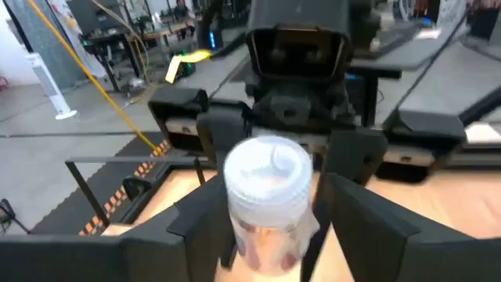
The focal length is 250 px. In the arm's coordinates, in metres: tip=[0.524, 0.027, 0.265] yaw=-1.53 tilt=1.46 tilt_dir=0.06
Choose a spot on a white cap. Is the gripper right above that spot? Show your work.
White cap: at (268, 167)
Going straight down, the gripper lands at: (275, 187)
Error right in the image ~ -0.002 m
Error up in the image ~ -0.014 m, ignoring height (the point only appears above the landing spot because of the viewpoint)
Image right, in the arm's axes = (cos(yaw), sin(yaw)) = (cos(-1.53), sin(-1.53)) = (0.041, -0.999)
Image up, in the arm's axes = (-sin(yaw), cos(yaw)) = (0.999, 0.041)
Move = error right * image right + error up * image up = -0.002 * (0.041, -0.999) + (-0.014) * (0.999, 0.041) = (-0.014, 0.001) m
New position = tip + move = (0.524, 0.027) + (-0.014, 0.001) = (0.510, 0.028) m
Length of the move = sqrt((-0.014)**2 + 0.001**2) = 0.014 m
Lined up (within 0.02 m)? 0.014 < 0.02, so yes
